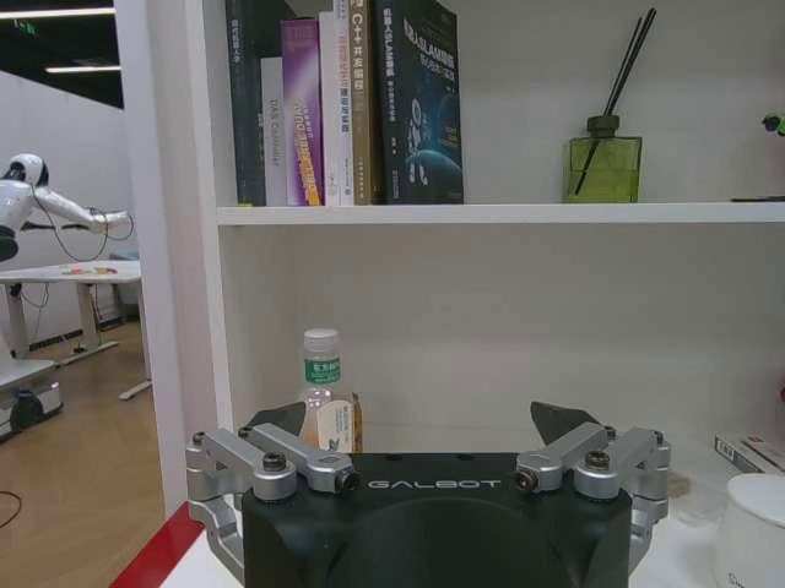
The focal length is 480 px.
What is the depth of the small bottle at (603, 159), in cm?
61.5
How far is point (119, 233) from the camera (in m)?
2.615
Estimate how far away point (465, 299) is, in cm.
73.2
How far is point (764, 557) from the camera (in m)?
0.390
